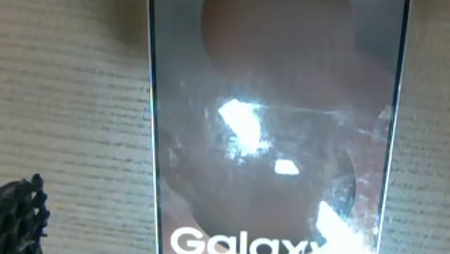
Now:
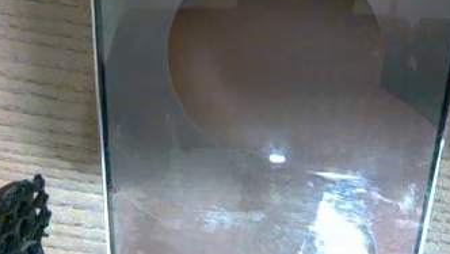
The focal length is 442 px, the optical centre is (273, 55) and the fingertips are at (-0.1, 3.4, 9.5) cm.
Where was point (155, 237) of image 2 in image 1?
[189, 164]
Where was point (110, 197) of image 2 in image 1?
[156, 132]
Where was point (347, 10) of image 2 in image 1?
out of view
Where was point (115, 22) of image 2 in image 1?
[163, 1]
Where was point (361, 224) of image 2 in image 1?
[342, 150]
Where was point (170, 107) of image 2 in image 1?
[202, 64]
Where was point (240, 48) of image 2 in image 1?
[252, 18]
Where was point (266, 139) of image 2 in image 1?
[271, 86]
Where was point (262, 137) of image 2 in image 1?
[268, 85]
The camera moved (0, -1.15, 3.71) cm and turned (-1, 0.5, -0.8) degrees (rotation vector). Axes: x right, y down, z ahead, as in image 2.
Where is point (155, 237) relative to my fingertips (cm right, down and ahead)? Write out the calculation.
Match in image 1: (189, 164)
Lens distortion: small
Without the rotation = (189, 164) rotated by (1, -0.5, 0.8) degrees = (184, 155)
Parallax in y = 155 - 237 = -82 px
Pixels from centre = 155 - 55 = 100 px
Depth = (focal length × move down - pixels from centre × move ahead) / parallax = (442 × (-1.15) - 100 × 3.71) / (-82) = (-508.3 - 371) / (-82) = -879.3 / (-82) = 10.7 cm
Right of the camera = (x - centre x) × depth / focal length = (155 - 273) × 10.7 / 442 = -2.9 cm
Down from the camera = (y - centre y) × depth / focal length = (237 - 55) × 10.7 / 442 = 4.4 cm
Offset = (right, down, depth) - fingertips = (-2.9, 4.4, 10.7) - (-0.1, 3.4, 9.5) = (-2.8, 1.0, 1.2) cm
If I closed now, would that point be between the fingertips? maybe
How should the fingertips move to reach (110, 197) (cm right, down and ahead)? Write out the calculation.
Match in image 1: (156, 132)
Lens distortion: small
Without the rotation = (156, 132) rotated by (1, -0.5, 0.8) degrees = (151, 123)
Parallax in y = 123 - 197 = -74 px
Pixels from centre = 123 - 55 = 68 px
Depth = (focal length × move down - pixels from centre × move ahead) / parallax = (442 × (-1.15) - 68 × 3.71) / (-74) = (-508.3 - 252.28) / (-74) = -760.58 / (-74) = 10.3 cm
Right of the camera = (x - centre x) × depth / focal length = (110 - 273) × 10.3 / 442 = -3.8 cm
Down from the camera = (y - centre y) × depth / focal length = (197 - 55) × 10.3 / 442 = 3.3 cm
Offset = (right, down, depth) - fingertips = (-3.8, 3.3, 10.3) - (-0.1, 3.4, 9.5) = (-3.7, -0.1, 0.8) cm
If I closed now, would that point be between the fingertips? maybe
